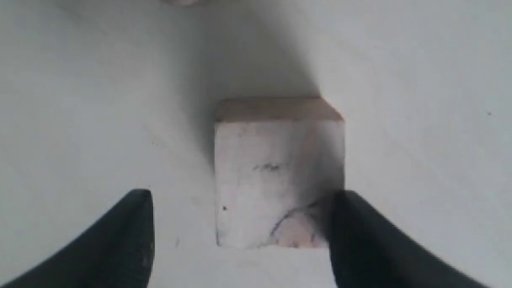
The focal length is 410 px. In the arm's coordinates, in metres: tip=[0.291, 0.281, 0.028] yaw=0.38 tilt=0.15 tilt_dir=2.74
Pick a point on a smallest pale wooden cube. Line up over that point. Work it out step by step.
Smallest pale wooden cube: at (279, 172)
Spot straight below the gripper: (240, 211)
Offset right in the picture ≈ 0.010 m
Offset up in the picture ≈ 0.012 m
Picture right, in the arm's axes = (cos(yaw), sin(yaw)) = (cos(0.38), sin(0.38)) = (0.929, 0.371)
Picture up, in the arm's axes = (-sin(yaw), cos(yaw)) = (-0.371, 0.929)
Move = offset right * picture right + offset up * picture up = 0.010 * (0.929, 0.371) + 0.012 * (-0.371, 0.929) = (0.005, 0.015) m
Goal = tip + move = (0.291, 0.281) + (0.005, 0.015) = (0.296, 0.296) m
Distance to move = sqrt(0.005^2 + 0.015^2) = 0.016 m
Lined up already (within 0.02 m)? 0.016 < 0.02, so yes
